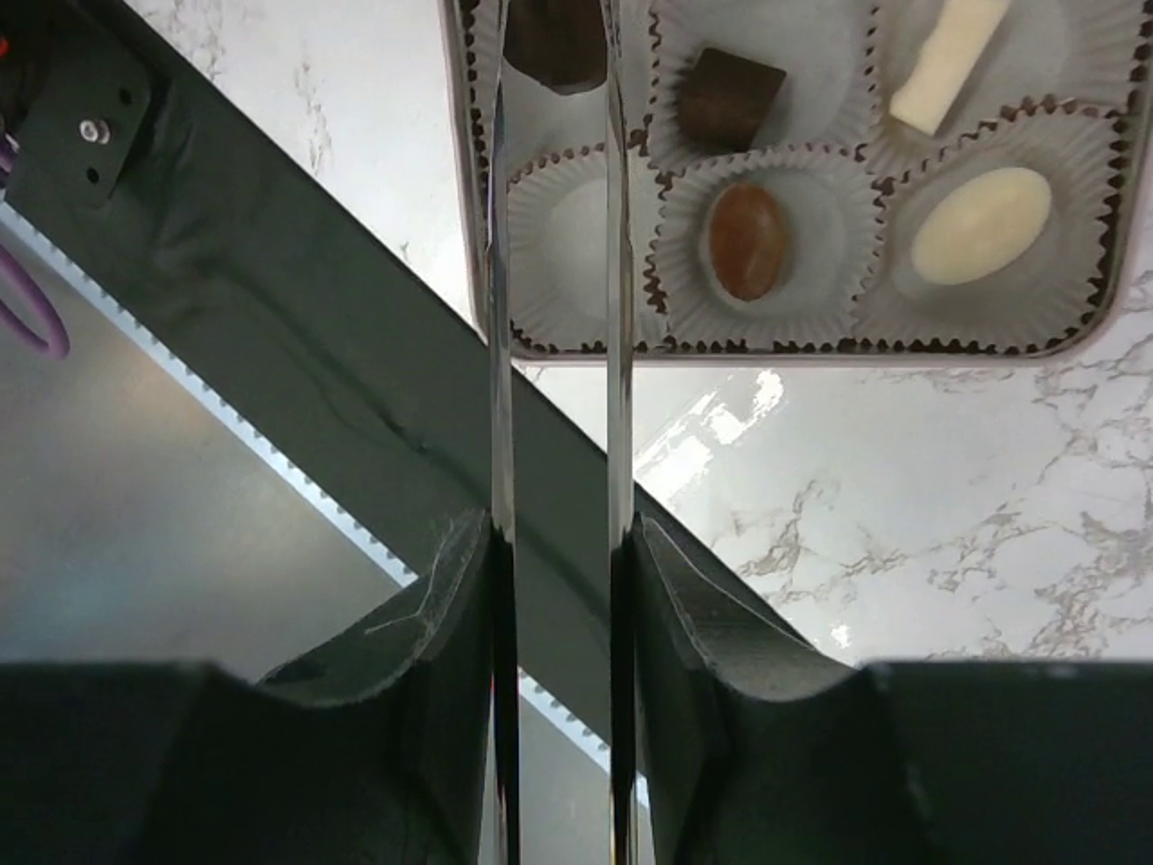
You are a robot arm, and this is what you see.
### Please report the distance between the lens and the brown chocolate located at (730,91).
I'd estimate 8.2 inches.

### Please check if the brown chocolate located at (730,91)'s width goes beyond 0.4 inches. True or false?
true

